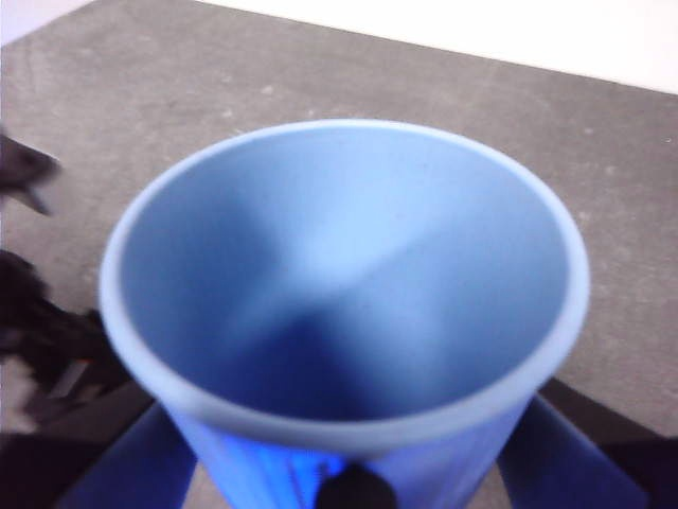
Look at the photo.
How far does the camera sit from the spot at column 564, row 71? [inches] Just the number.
25.7
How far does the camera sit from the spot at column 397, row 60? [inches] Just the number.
26.6
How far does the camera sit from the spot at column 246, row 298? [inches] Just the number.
4.6
